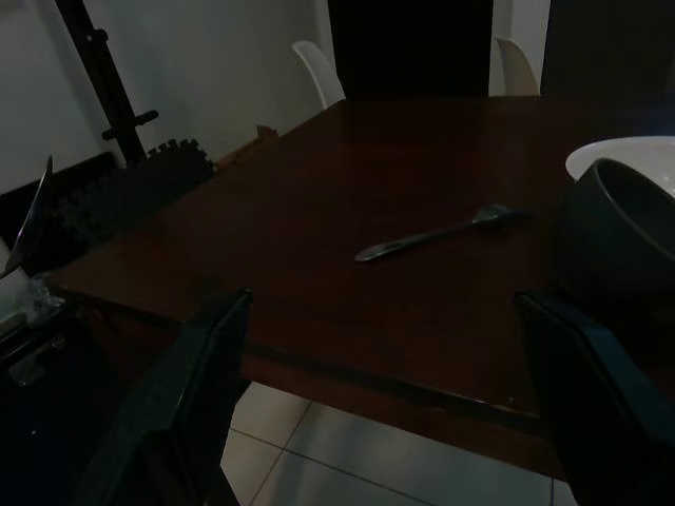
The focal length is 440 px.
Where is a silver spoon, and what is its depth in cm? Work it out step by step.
Position in the image: (496, 213)
Edge pixels: (357, 254), (511, 208)
Apparent span = sqrt((511 - 357)**2 + (254 - 208)**2) = 161 px
True span ~ 14.0 cm
Distance from the camera = focal length * true span / apparent span = 440 * 14.0 / 161 = 38.3 cm
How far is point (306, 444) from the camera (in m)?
1.046
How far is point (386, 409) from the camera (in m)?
0.261
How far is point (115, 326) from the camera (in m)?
0.395
